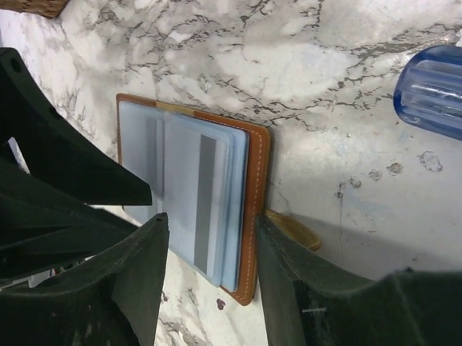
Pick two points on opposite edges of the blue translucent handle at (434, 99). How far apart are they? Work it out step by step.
Real size ~ 2.4 cm
Edge pixels: (434, 46), (434, 131)
Apparent size = 131 - 46 = 85 px
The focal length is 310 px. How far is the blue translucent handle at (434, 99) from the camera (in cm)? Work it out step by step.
Depth = focal length * real size / apparent size = 310 * 2.4 / 85 = 8.8 cm
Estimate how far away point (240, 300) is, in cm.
18.2
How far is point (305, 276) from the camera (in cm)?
7.6
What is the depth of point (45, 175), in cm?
20.0
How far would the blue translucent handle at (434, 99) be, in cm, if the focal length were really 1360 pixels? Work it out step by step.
Depth = focal length * real size / apparent size = 1360 * 2.4 / 85 = 38.4 cm
